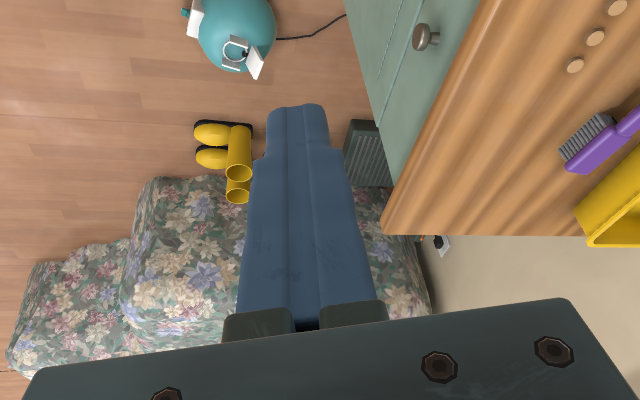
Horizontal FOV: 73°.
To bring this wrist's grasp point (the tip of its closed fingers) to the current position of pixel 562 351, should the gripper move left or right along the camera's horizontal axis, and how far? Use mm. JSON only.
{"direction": "right", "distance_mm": 40}

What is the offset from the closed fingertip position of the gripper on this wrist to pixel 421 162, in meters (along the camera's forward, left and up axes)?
(0.357, -0.132, 0.017)

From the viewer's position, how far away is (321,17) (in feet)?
4.068

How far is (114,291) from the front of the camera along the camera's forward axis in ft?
6.196

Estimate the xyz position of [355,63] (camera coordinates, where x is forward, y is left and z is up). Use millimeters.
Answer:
(1373, -114, 436)

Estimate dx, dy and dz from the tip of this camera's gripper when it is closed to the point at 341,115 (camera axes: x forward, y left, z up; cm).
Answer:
(137.1, -8.5, 27.4)

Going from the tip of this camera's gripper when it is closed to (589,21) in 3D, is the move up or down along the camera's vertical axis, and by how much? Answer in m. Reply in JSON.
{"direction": "up", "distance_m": 0.135}

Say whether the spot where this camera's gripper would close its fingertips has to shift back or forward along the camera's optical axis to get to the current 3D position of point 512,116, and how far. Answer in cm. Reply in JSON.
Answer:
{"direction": "forward", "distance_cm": 31.1}

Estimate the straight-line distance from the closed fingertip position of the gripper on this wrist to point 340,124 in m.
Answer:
1.428

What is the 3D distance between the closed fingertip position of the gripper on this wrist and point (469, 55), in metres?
0.310

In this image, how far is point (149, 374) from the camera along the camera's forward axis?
6.1cm

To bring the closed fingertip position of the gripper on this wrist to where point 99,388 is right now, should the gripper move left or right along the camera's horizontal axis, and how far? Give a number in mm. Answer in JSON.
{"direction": "left", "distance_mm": 23}

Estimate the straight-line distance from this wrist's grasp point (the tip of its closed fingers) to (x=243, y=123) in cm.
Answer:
139.5

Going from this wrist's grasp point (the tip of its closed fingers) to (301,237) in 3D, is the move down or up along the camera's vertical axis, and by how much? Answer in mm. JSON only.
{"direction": "down", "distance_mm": 37}

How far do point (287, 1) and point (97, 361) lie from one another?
1.269 m

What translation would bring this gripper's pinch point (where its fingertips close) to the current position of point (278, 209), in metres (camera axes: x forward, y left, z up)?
(-0.059, 0.002, -0.031)

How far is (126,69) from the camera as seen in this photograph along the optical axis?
130.8cm

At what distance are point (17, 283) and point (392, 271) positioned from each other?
192.7 centimetres

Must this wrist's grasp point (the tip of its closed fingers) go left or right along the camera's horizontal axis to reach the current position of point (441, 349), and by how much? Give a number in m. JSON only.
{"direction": "right", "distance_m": 0.025}

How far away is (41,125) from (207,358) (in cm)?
167.9
